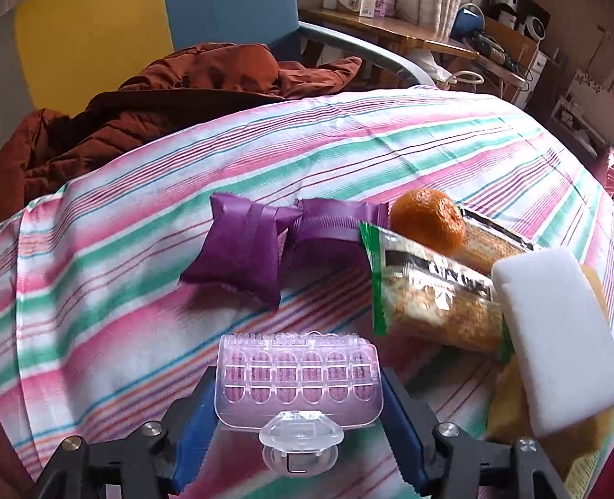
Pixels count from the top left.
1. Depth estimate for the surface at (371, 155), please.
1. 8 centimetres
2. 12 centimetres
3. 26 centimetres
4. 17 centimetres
3.
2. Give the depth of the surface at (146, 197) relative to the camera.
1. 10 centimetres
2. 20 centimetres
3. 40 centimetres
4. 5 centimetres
2.
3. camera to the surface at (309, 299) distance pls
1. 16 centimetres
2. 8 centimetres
1.
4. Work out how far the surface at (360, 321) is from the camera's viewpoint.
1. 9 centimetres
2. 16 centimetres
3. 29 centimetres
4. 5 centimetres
2.
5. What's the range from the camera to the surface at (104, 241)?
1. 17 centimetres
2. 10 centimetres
1.
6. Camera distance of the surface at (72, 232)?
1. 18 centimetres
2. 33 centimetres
1.
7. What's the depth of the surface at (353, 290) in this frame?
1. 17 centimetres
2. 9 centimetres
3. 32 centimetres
1.
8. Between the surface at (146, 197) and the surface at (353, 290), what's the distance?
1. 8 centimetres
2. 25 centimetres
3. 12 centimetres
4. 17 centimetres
4.
